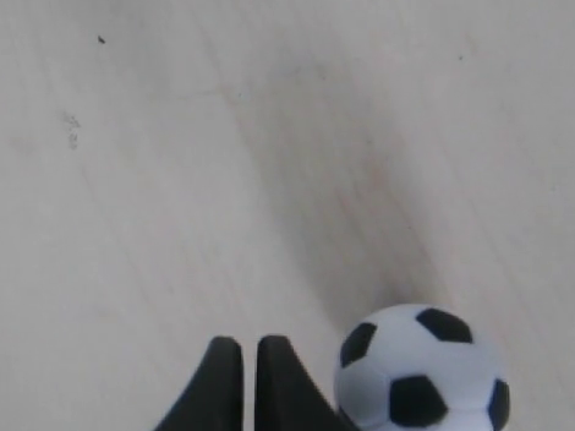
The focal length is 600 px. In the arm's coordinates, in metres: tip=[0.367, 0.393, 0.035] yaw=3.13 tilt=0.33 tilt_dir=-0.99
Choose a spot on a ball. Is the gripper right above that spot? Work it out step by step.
Ball: pixel (421, 386)
Going straight down, the gripper lands at: (270, 337)
Gap right in the picture ~ 0.032 m
Gap up in the picture ~ 0.003 m
Picture right, in the arm's axes = (cos(yaw), sin(yaw)) = (cos(3.13), sin(3.13)) = (-1.000, 0.012)
Picture up, in the arm's axes = (-sin(yaw), cos(yaw)) = (-0.012, -1.000)
Move = gap right * picture right + gap up * picture up = 0.032 * (-1.000, 0.012) + 0.003 * (-0.012, -1.000) = (-0.032, -0.003) m
Target = tip + move = (0.367, 0.393) + (-0.032, -0.003) = (0.335, 0.390) m
Length of the move = sqrt((-0.032)**2 + (-0.003)**2) = 0.032 m
Lined up (within 0.02 m)? 0.032 >= 0.02, so no
